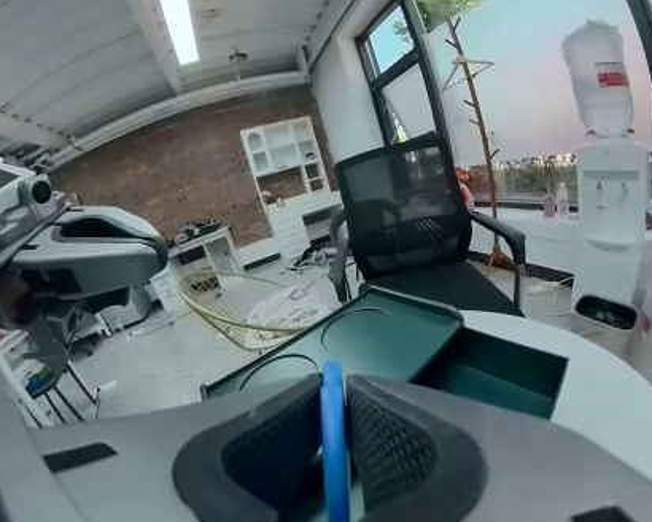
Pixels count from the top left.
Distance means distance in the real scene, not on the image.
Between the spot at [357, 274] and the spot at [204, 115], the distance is 347 cm.
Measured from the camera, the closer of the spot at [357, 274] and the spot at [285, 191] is the spot at [357, 274].
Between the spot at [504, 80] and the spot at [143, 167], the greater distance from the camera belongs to the spot at [143, 167].
